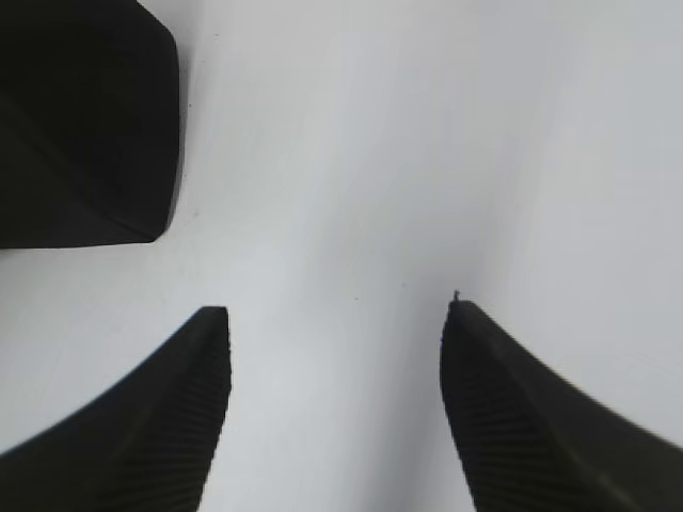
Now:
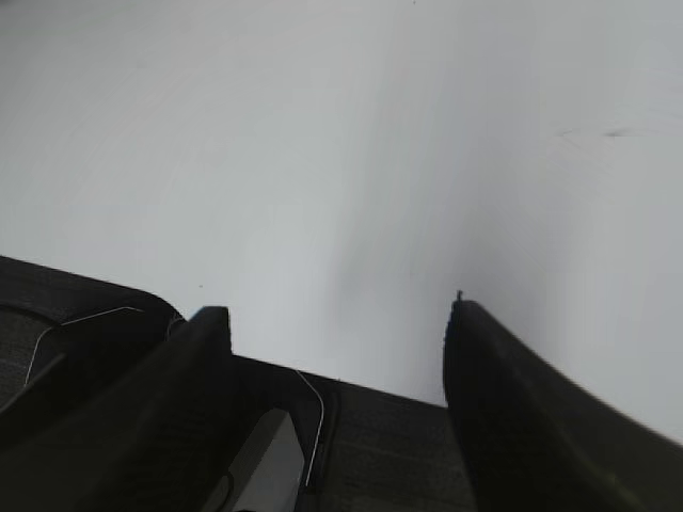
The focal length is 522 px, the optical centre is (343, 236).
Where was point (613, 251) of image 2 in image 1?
out of view
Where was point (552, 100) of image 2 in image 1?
hidden
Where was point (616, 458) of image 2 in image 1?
on the gripper
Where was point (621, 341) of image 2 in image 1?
out of view
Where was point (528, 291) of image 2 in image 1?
out of view
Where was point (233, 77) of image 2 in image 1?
hidden
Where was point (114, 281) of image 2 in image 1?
out of view
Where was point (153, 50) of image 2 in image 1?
[132, 316]
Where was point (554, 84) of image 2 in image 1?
hidden
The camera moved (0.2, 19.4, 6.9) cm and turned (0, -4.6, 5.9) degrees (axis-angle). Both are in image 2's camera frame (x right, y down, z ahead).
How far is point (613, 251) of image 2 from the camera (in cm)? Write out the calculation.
In image 1: out of view, so can't triangulate
Depth by eye ≈ 31.3 cm
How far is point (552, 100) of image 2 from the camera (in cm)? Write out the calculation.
In image 1: hidden, so can't triangulate
Depth by eye ≈ 32.0 cm
